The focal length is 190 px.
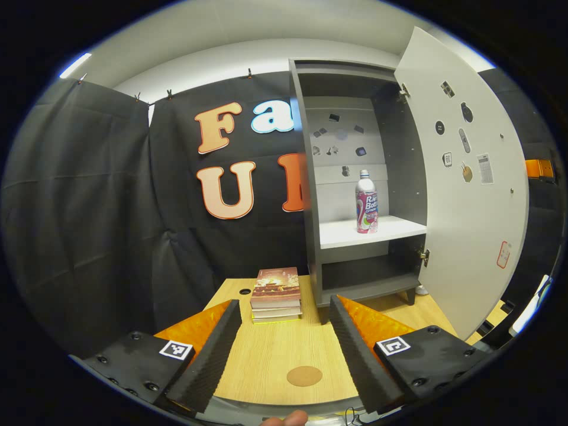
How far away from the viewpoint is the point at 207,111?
2.922 feet

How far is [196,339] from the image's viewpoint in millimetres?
75

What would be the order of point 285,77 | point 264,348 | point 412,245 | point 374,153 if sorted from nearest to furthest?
point 264,348
point 412,245
point 374,153
point 285,77

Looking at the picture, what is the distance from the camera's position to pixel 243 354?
0.401 meters

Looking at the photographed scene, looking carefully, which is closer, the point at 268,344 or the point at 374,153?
the point at 268,344

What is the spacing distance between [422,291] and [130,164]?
4.911 ft

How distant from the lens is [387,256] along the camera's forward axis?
707mm

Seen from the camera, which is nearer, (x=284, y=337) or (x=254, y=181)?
(x=284, y=337)

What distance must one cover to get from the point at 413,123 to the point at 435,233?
15.11 inches

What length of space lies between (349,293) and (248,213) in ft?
2.131

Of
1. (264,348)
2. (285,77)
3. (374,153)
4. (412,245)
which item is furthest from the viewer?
(285,77)

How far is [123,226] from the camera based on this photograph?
0.637 m

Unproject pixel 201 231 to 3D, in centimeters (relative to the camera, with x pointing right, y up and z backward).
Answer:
(-45.8, -11.7, -97.5)

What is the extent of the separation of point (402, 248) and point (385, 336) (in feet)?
2.191

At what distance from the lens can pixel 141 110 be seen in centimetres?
76.8

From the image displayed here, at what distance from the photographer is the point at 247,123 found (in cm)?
90.7

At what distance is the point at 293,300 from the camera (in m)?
0.552

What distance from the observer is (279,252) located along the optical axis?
3.175 feet

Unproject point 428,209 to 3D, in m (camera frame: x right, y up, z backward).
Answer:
(0.425, 0.012, -0.437)

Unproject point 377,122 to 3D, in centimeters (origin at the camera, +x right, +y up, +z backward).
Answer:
(41.7, 45.7, -67.3)

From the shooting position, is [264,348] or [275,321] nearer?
[264,348]

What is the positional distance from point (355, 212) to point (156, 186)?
1032mm

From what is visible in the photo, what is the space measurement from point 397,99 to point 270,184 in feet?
2.366
